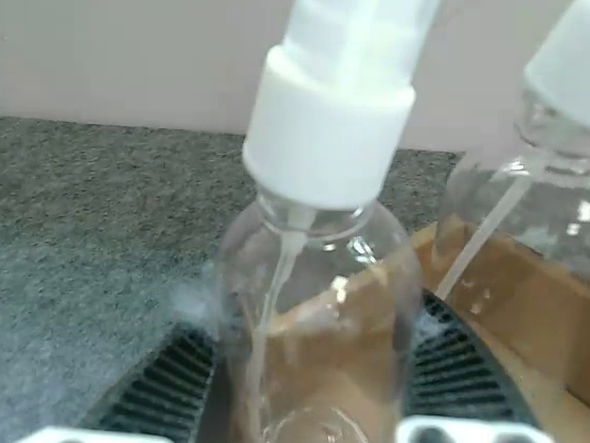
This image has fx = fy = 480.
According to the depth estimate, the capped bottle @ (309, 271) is 8.3 cm from the camera.
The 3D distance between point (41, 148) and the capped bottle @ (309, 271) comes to 27.4 cm.
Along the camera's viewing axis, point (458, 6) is 22.4 cm out.
